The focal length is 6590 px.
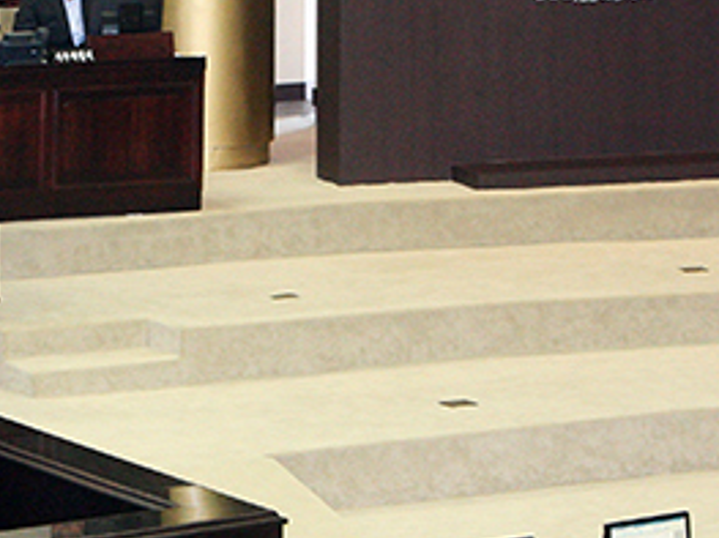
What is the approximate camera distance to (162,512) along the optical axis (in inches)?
708

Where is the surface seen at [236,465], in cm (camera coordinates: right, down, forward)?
(-38, 62, 2062)

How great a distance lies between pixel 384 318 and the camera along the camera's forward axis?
77.5ft

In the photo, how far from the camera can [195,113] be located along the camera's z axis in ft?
84.6

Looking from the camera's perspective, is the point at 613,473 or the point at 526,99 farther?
the point at 526,99

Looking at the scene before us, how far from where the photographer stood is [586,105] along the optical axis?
91.7 ft

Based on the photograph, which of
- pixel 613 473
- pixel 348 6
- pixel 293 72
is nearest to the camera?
pixel 613 473

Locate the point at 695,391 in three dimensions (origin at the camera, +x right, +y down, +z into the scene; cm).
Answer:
(117, 43, 2291)

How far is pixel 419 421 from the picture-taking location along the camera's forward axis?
22.0 metres

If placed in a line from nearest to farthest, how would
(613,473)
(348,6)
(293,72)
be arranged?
(613,473) → (348,6) → (293,72)

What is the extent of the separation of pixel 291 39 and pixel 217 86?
5152 millimetres

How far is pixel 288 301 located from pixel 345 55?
3.18m

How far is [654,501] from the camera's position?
2155cm

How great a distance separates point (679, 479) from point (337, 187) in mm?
5269

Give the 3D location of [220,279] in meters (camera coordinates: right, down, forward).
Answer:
(-0.53, 0.04, 24.89)

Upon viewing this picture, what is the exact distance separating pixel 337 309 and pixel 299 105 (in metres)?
9.06

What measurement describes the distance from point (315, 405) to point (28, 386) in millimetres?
1004

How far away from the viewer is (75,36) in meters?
25.5

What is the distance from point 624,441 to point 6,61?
3.90 m

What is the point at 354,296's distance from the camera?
2430 cm

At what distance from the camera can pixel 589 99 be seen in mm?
27961

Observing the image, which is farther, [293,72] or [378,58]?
[293,72]

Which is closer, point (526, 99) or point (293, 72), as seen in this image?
point (526, 99)
